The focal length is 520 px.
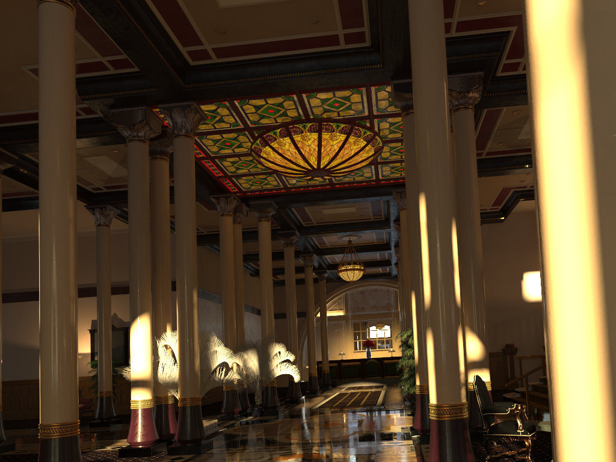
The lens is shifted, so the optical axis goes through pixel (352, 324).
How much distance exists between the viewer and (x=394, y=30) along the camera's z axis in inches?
285

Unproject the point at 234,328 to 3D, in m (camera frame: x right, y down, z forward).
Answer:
(-2.99, 0.12, 13.64)

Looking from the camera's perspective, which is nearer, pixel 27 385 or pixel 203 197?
pixel 203 197

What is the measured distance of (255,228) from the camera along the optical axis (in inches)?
728

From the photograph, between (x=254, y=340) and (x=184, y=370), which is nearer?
(x=184, y=370)

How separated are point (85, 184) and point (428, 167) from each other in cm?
1131

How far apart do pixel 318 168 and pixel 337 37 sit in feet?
12.2

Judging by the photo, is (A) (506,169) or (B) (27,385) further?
(B) (27,385)

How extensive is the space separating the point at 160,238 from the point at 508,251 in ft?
43.0

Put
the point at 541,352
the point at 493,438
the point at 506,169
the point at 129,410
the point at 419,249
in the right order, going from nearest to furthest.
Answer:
the point at 493,438, the point at 419,249, the point at 506,169, the point at 129,410, the point at 541,352

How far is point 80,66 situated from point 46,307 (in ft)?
16.3

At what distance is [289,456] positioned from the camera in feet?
25.6

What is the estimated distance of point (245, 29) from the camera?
751cm

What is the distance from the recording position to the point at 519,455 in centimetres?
692

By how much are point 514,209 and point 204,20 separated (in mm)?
13591

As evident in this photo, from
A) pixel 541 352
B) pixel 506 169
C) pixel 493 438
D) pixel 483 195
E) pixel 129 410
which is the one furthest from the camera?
pixel 541 352

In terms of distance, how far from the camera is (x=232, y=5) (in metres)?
6.99

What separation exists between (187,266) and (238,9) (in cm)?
388

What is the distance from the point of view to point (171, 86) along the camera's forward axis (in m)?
8.36

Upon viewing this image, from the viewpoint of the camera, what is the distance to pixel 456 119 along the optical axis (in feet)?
28.1

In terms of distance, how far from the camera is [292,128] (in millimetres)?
10418

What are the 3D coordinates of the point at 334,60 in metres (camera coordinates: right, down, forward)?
(-0.29, -4.15, 8.23)

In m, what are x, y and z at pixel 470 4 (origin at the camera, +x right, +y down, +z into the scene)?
(1.62, -4.43, 7.26)
